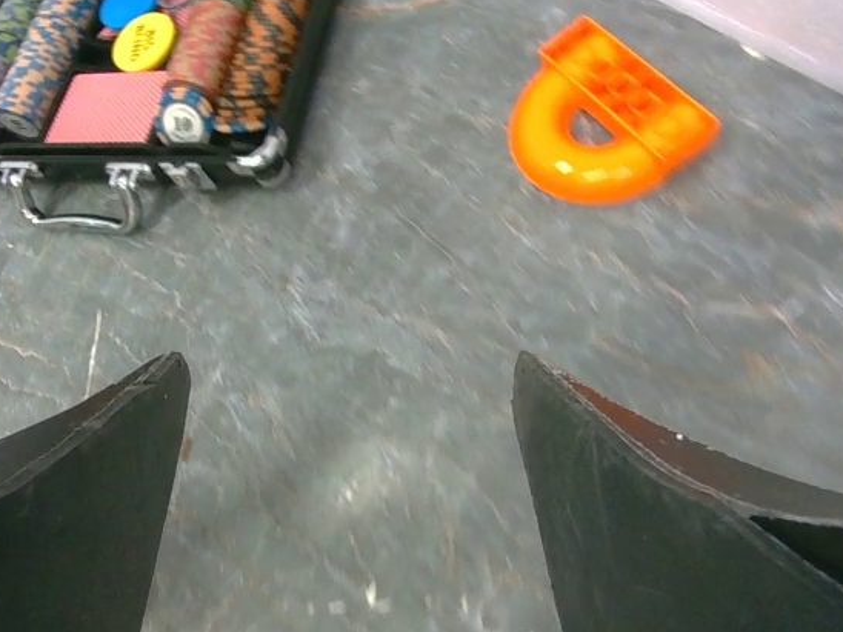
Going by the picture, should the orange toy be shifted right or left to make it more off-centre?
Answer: right
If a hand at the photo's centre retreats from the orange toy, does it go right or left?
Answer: left
